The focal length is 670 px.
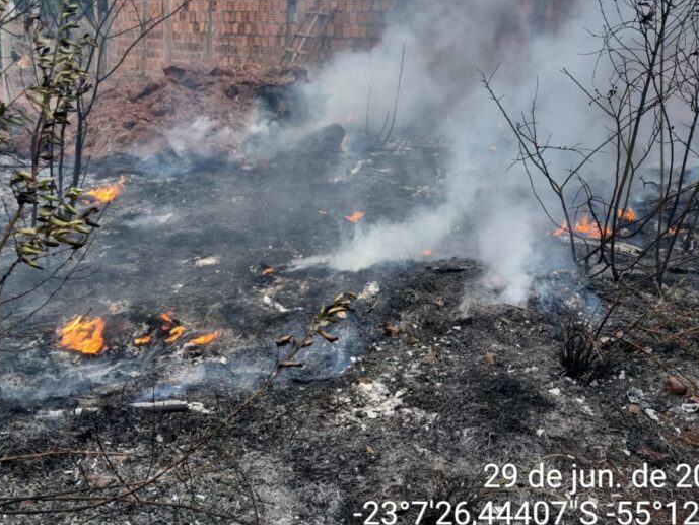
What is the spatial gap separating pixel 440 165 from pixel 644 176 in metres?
3.01

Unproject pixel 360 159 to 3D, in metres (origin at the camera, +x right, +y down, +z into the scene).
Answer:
(0.18, -1.67, 10.83)

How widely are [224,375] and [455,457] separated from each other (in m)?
1.66

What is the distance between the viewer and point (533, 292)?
220 inches

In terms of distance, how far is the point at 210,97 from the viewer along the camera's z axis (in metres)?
12.1

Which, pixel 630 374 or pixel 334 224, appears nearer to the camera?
pixel 630 374

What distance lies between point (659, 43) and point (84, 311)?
4750 mm

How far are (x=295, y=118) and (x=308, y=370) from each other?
8.46 meters

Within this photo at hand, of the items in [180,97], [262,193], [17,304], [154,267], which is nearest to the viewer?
[17,304]

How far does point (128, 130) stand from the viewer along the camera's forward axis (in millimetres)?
11186

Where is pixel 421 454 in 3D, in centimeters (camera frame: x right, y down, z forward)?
(40, 105, 369)

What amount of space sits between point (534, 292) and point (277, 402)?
250 cm

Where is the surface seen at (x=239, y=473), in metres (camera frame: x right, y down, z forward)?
(-0.56, 1.07, 3.45)

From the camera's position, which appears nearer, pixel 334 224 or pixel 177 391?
pixel 177 391

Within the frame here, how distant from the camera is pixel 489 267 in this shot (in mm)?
6068

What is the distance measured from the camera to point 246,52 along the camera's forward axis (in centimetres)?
1617

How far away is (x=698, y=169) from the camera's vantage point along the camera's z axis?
372 inches

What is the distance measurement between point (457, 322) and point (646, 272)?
6.60ft

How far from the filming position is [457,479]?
3339mm

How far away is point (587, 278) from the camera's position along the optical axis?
574cm

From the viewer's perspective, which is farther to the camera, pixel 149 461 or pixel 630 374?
pixel 630 374

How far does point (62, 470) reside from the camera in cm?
354

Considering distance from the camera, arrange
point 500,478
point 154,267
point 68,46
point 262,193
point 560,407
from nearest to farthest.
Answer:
point 68,46, point 500,478, point 560,407, point 154,267, point 262,193
